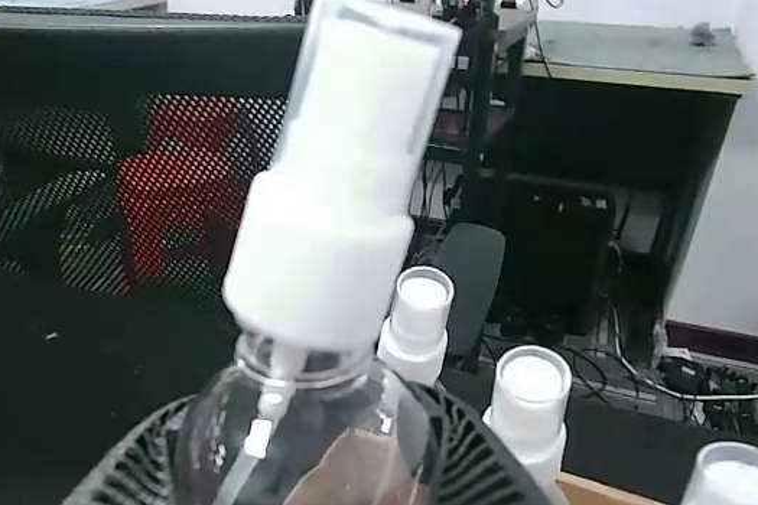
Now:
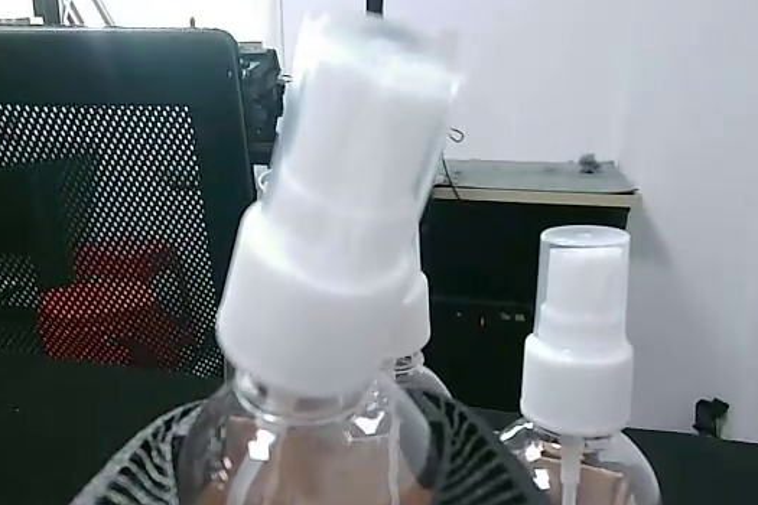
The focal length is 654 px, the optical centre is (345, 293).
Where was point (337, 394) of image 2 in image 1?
moved
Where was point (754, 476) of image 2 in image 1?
out of view
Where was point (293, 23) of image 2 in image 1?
out of view
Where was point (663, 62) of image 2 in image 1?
out of view
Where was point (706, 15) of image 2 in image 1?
out of view
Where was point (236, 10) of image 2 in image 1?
out of view
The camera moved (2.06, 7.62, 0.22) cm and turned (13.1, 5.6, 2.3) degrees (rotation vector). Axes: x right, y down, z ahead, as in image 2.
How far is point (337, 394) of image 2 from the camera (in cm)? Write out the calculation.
In image 1: it moved, so can't triangulate
Depth: about 9.8 cm
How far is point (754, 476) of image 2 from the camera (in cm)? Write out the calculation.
In image 1: out of view, so can't triangulate
Depth: about 28.1 cm
